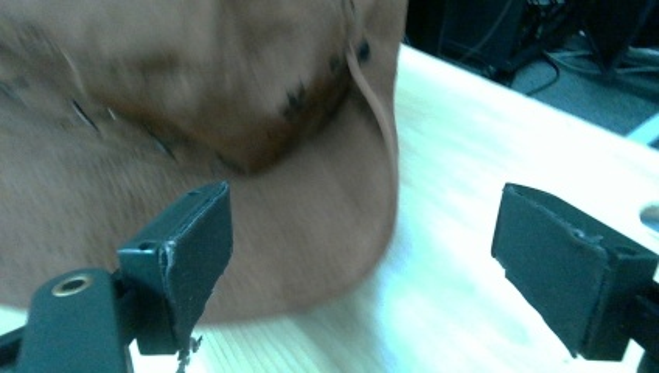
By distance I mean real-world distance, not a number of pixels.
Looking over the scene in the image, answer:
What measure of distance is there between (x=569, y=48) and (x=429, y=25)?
0.881m

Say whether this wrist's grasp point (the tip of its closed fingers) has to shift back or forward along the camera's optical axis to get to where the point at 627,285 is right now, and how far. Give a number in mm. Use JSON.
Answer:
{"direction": "back", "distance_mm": 50}

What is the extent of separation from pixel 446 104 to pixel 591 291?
14.33 inches

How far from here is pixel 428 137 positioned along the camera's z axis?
0.361m

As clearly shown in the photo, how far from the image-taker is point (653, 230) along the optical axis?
0.858 ft

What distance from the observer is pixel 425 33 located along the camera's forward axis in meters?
1.331

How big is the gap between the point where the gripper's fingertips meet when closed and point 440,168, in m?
0.236

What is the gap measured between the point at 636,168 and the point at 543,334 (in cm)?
20.3

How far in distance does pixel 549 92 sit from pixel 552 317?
1.683 meters

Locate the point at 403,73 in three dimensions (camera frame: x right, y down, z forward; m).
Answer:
(0.101, -0.153, 0.459)

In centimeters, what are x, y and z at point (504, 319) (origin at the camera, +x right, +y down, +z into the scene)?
(11.6, 8.9, 22.3)

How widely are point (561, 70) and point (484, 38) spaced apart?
1.703ft

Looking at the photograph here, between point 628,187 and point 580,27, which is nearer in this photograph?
point 628,187

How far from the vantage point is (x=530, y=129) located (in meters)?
0.355

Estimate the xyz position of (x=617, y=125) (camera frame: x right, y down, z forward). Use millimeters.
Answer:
(1081, -229, 1254)

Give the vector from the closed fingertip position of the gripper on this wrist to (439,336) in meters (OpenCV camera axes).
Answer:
(0.063, 0.091, 0.107)

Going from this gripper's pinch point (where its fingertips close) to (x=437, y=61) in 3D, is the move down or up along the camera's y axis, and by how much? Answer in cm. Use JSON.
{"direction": "up", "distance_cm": 18.2}

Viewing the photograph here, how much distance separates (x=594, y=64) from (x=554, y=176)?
1.707 meters

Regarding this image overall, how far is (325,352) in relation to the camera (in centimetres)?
21.8

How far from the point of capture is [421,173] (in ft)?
1.061

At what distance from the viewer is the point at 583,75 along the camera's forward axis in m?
1.507

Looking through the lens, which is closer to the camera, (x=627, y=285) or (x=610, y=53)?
(x=627, y=285)

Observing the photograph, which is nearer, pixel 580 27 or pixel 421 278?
pixel 421 278

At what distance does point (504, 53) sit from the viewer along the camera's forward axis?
1.361m

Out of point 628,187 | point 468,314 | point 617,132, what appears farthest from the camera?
point 617,132

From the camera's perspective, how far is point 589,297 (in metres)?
0.066

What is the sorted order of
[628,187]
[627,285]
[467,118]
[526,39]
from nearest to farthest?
[627,285]
[628,187]
[467,118]
[526,39]
